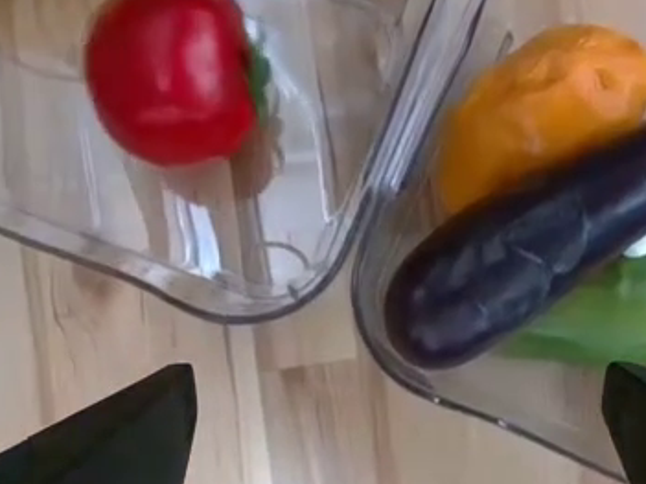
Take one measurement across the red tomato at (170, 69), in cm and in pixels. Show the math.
Physical size: about 6.1 cm
Edges: (88, 89), (251, 51)
Apparent size = sqrt((251 - 88)^2 + (89 - 51)^2) = 167 px
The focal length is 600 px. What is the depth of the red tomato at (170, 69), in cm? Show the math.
Depth = focal length * physical size / apparent size = 600 * 6.1 / 167 = 21.9 cm
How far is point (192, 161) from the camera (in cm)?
23.1
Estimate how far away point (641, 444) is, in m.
0.096
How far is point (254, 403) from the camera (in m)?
0.259
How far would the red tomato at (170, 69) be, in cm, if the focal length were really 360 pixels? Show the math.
Depth = focal length * physical size / apparent size = 360 * 6.1 / 167 = 13.1 cm
